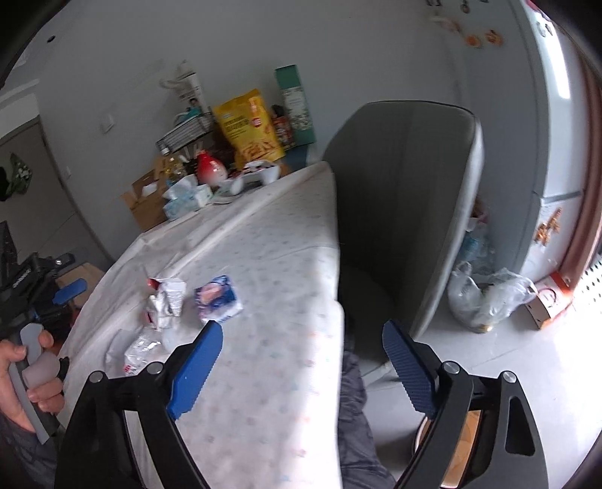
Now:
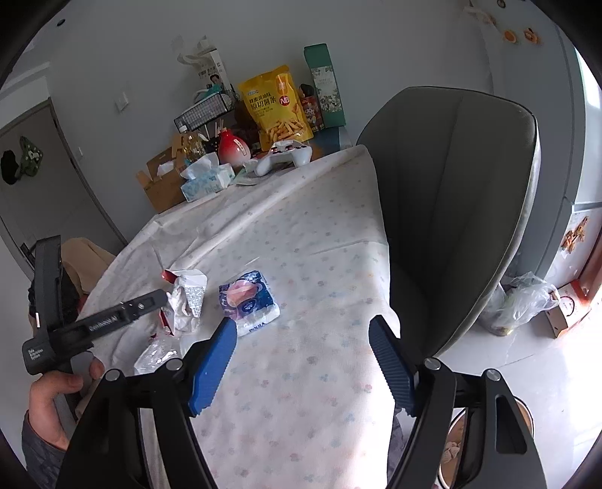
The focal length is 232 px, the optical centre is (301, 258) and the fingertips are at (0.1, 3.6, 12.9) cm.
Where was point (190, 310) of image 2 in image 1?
[171, 310]
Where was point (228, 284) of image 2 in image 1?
[201, 287]
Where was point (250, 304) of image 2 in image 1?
[218, 301]
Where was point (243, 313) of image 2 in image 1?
[213, 309]
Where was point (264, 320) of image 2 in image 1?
[229, 313]
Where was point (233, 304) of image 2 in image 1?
[205, 302]
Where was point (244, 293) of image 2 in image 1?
[214, 293]
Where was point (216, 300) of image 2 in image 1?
[193, 301]
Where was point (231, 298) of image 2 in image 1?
[204, 297]
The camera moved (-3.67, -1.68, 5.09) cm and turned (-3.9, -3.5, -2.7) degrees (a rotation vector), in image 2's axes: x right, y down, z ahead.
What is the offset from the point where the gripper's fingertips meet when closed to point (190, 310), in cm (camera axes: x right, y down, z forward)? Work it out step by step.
In image 1: (171, 310)
Lens distortion: too large to triangulate
Depth ≈ 25.8 cm
Right of the camera ≈ -13.7 cm
Down from the camera ≈ 6.5 cm
From the fingertips = (right, down, depth) - fingertips = (-13.7, 6.5, 25.8) - (0.1, 3.6, 12.9) = (-13.8, 2.9, 12.9) cm
Would the fingertips close on that exact spot? no
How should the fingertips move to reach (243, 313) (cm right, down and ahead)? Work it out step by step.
In image 1: (213, 309)
Lens distortion: small
With the camera's turn undone = (213, 309) rotated by (3.9, 3.5, 2.7) degrees = (228, 288)
Parallax in y = 288 - 313 = -25 px
Pixels from centre = 288 - 258 = 30 px
Depth = (focal length × move down - pixels from centre × move ahead) / parallax = (232 × (-1.68) - 30 × 5.09) / (-25) = (-389.76 - 152.7) / (-25) = -542.46 / (-25) = 21.7 cm
Right of the camera ≈ -5.6 cm
Down from the camera ≈ 5.4 cm
From the fingertips = (right, down, depth) - fingertips = (-5.6, 5.4, 21.7) - (0.1, 3.6, 12.9) = (-5.7, 1.8, 8.8) cm
Would the fingertips close on that exact spot? no
